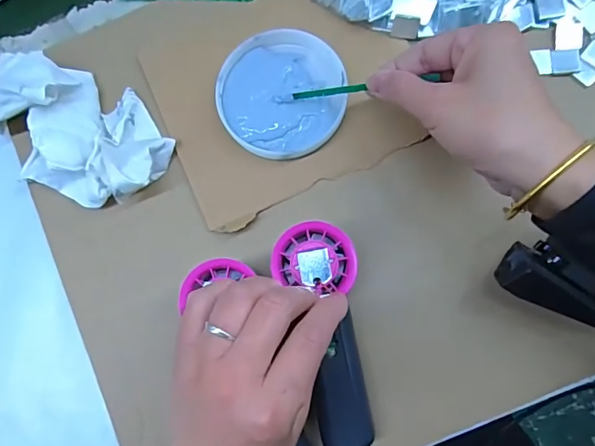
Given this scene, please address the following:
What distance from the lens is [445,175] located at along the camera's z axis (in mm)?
361

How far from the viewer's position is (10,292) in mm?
371

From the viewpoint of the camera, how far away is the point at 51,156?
0.345m

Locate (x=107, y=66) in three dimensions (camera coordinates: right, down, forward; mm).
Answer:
(-160, -132, 395)

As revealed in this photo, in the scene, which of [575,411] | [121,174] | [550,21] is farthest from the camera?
[575,411]

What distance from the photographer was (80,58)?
399 millimetres

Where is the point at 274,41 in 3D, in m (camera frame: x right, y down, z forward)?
(-0.018, -0.145, 0.378)

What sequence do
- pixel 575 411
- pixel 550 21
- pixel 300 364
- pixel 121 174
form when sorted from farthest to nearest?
pixel 575 411 > pixel 550 21 > pixel 121 174 > pixel 300 364

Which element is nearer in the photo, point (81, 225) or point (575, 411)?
point (81, 225)

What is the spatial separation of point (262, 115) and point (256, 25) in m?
0.084

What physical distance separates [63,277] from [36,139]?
0.352 ft

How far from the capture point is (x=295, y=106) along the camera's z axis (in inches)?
14.65

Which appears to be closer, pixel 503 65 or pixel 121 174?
pixel 503 65

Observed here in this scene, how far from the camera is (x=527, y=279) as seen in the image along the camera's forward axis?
28.9 centimetres

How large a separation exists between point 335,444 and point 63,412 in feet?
0.696

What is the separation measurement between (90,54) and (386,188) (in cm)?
27.4

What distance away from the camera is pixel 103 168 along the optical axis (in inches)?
13.55

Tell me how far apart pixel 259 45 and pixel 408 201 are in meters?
0.173

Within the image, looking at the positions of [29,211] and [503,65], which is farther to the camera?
[29,211]

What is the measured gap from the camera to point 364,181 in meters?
0.369

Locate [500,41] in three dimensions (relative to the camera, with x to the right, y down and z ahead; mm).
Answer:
(113, -101, 264)

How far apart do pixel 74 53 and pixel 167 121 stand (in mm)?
105

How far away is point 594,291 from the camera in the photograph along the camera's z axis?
275mm
